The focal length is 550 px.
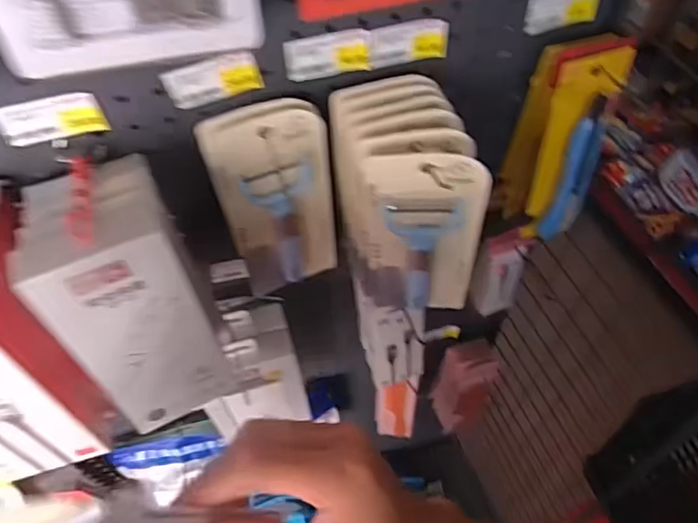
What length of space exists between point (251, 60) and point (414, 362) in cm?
44.1

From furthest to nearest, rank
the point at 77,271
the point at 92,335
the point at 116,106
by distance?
the point at 116,106
the point at 92,335
the point at 77,271

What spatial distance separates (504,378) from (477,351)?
0.339 feet

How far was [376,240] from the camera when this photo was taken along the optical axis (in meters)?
0.452

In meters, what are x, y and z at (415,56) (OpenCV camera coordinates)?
(0.054, -0.161, 0.435)

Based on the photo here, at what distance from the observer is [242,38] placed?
297mm

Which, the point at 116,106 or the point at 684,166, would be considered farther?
the point at 684,166

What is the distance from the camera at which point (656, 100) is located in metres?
1.845

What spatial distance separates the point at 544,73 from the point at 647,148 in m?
1.612

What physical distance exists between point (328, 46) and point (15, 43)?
20.4cm

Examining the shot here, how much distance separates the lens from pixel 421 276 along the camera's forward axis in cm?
47.3

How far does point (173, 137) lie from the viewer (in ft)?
1.405

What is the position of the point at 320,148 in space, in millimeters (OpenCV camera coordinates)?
(-21, -89, 443)

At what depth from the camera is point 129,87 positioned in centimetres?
39.4

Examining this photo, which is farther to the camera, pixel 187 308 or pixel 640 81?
pixel 640 81

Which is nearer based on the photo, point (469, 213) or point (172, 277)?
point (172, 277)

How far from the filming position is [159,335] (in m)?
0.384

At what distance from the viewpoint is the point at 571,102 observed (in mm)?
458

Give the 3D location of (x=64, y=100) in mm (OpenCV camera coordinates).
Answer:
(-188, -107, 388)

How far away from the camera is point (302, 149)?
432 mm

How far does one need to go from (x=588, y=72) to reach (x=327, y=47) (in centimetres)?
21.5

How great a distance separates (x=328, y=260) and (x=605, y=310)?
0.333m

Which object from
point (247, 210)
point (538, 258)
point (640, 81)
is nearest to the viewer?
point (247, 210)
